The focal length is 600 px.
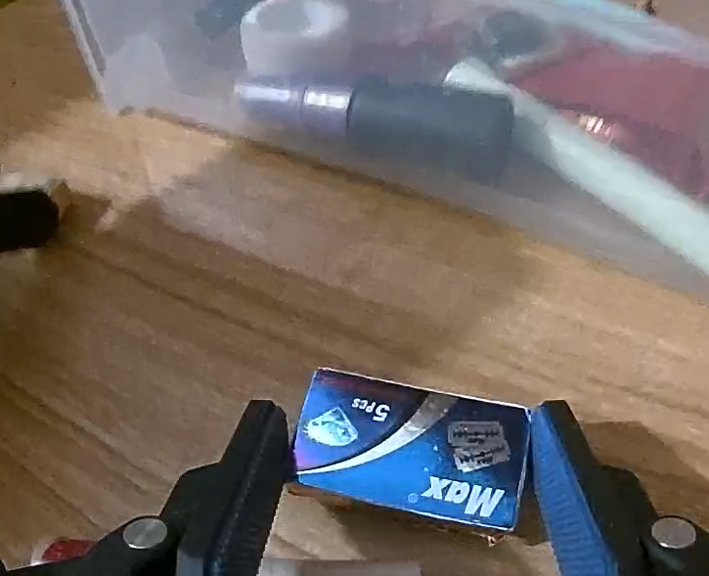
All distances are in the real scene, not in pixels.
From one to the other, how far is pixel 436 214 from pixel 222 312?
68mm

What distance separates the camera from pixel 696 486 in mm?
118

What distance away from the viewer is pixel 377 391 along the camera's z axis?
124mm

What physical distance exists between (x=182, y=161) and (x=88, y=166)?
0.040 metres

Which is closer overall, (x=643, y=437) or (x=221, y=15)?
(x=643, y=437)

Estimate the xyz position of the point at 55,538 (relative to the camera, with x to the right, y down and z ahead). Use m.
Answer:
(-0.074, 0.061, 0.126)

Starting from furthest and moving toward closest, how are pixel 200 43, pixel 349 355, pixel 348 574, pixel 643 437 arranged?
pixel 200 43 → pixel 349 355 → pixel 643 437 → pixel 348 574

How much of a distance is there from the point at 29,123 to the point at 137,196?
89mm

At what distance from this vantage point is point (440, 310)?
0.155 meters

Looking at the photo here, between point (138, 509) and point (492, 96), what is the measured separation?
0.420 feet

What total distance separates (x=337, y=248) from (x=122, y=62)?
4.41 inches

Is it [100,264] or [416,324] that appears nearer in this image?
[416,324]

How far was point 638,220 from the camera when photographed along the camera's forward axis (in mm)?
140

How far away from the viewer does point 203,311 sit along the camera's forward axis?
0.533 feet

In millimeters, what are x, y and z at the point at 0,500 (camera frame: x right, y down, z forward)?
(-94, 56, 132)

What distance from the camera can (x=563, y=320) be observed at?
15.0 cm

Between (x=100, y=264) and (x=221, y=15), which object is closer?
(x=221, y=15)

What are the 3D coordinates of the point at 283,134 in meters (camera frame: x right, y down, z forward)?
(-0.023, -0.049, 0.190)

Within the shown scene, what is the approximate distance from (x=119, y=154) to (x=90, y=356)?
0.285 ft

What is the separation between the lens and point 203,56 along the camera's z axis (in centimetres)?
17.6

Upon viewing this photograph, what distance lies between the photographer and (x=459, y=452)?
0.114m

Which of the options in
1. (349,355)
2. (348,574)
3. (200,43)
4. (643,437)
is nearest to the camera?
(348,574)

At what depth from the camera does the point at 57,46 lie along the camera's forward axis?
273mm
